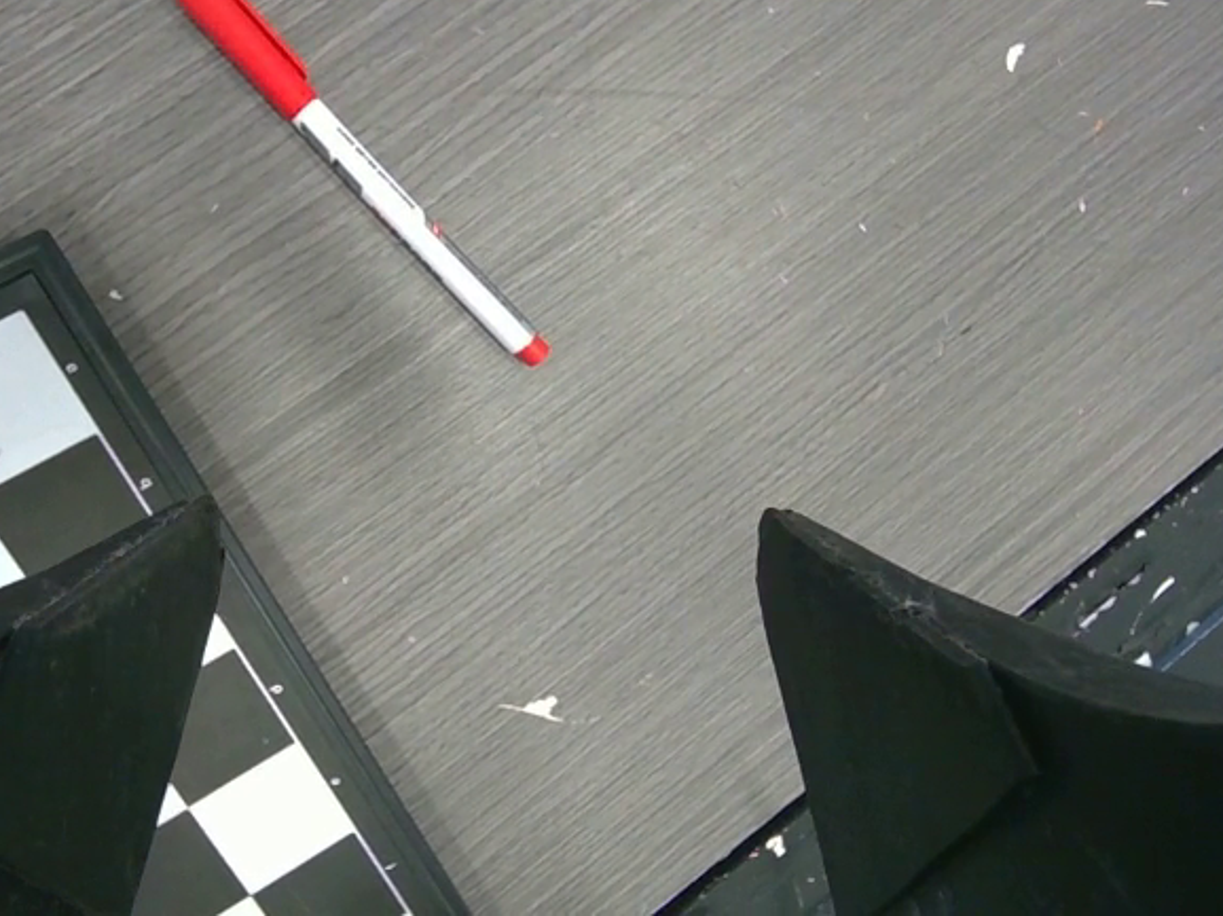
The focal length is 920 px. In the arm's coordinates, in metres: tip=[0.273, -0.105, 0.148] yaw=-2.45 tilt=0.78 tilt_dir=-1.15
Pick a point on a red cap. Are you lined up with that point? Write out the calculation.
Red cap: at (212, 1)
Spot straight below the gripper: (377, 418)
Offset right in the image ≈ -0.044 m
Offset up in the image ≈ 0.114 m
Image right, in the arm's axes = (cos(yaw), sin(yaw)) = (cos(-2.45), sin(-2.45)) = (-0.770, -0.638)
Image up, in the arm's axes = (-sin(yaw), cos(yaw)) = (0.638, -0.770)
Move = offset right × image right + offset up × image up = -0.044 × (-0.770, -0.638) + 0.114 × (0.638, -0.770) = (0.107, -0.060) m
New position = tip + move = (0.273, -0.105) + (0.107, -0.060) = (0.380, -0.165) m
Length of the move = √(0.107² + (-0.060)²) = 0.123 m
Lined up (within 0.02 m)? 0.123 ≥ 0.02, so no
